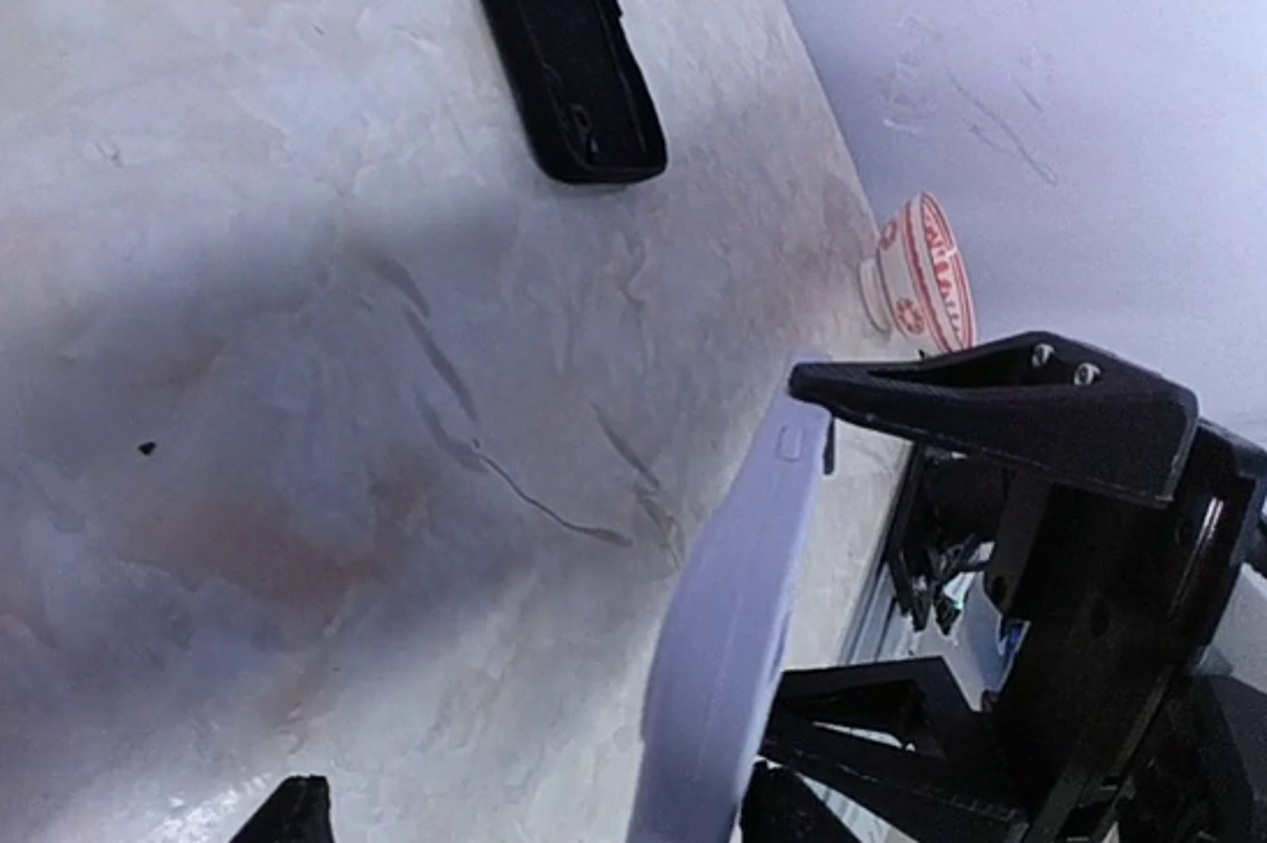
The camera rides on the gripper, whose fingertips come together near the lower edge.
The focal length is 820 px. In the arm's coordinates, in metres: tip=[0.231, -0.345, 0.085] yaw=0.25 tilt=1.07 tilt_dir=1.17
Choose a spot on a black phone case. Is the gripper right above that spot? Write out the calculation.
Black phone case: at (550, 12)
Going straight down, the gripper lands at: (538, 811)
Offset right in the picture ~ 0.091 m
Offset up in the picture ~ 0.243 m
Picture right, in the arm's axes = (cos(yaw), sin(yaw)) = (cos(0.25), sin(0.25)) = (0.969, 0.247)
Picture up, in the arm's axes = (-sin(yaw), cos(yaw)) = (-0.247, 0.969)
Move = offset right * picture right + offset up * picture up = 0.091 * (0.969, 0.247) + 0.243 * (-0.247, 0.969) = (0.028, 0.258) m
Goal = tip + move = (0.231, -0.345) + (0.028, 0.258) = (0.259, -0.087) m
Length of the move = sqrt(0.028**2 + 0.258**2) = 0.260 m
Lined up (within 0.02 m)? 0.260 >= 0.02, so no
